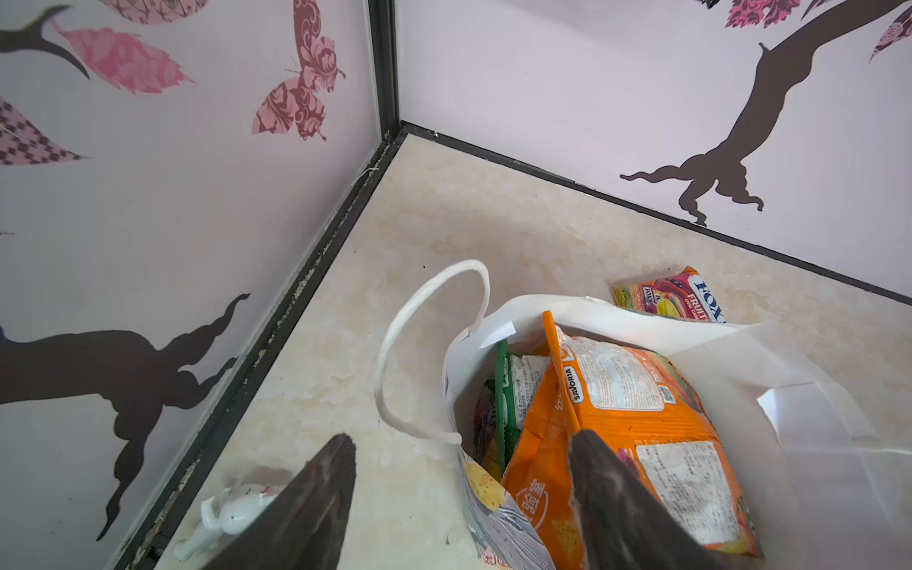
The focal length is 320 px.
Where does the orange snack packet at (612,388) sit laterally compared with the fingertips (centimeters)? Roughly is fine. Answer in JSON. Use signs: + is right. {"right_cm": 10}
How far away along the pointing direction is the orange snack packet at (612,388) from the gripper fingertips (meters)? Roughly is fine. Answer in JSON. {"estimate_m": 0.09}
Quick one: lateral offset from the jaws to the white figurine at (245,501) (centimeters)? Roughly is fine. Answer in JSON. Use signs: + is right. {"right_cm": -20}
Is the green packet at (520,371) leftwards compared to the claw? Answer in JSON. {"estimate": false}
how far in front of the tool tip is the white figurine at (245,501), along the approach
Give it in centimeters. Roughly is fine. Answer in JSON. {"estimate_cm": 12}
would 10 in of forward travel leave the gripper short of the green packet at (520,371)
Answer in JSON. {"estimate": false}
